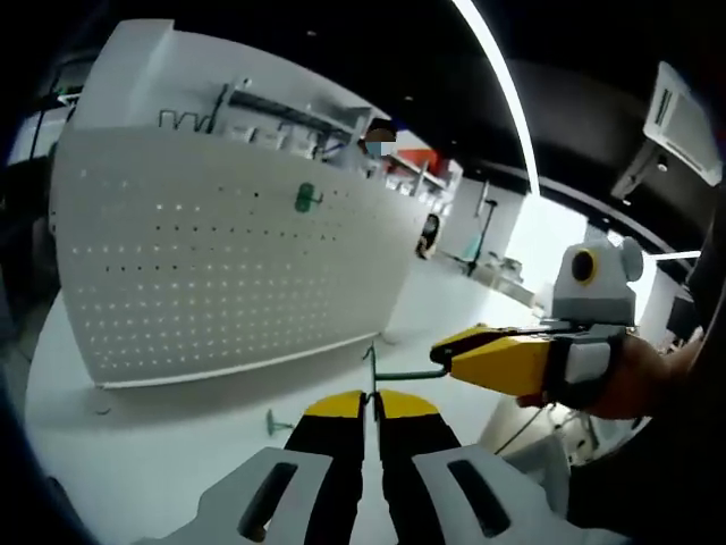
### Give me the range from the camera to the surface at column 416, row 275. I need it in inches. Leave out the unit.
56.7

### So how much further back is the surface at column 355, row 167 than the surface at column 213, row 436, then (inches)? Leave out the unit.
49.9

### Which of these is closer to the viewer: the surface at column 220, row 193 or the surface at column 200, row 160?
surface at column 200, row 160

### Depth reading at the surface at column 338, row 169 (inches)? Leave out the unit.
13.9

